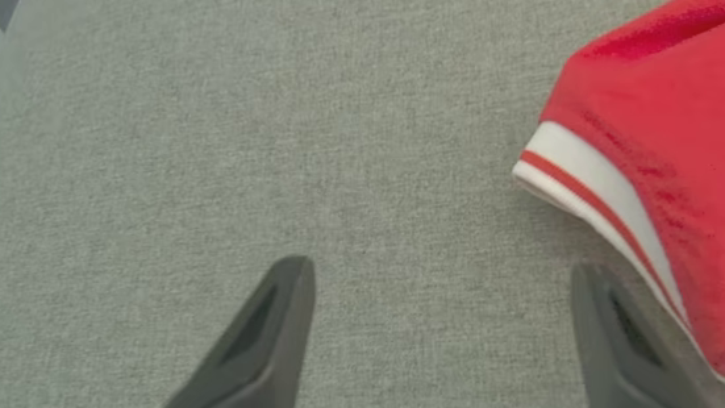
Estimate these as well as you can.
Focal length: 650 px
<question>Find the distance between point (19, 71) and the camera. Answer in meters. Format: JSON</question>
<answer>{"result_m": 0.336}</answer>
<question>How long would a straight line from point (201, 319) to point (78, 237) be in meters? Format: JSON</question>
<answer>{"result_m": 0.071}</answer>
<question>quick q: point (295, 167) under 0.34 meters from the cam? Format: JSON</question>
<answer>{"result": true}</answer>
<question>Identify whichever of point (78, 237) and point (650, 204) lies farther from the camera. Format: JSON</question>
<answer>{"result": "point (78, 237)"}</answer>
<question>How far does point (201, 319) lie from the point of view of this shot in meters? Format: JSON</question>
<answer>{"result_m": 0.221}</answer>
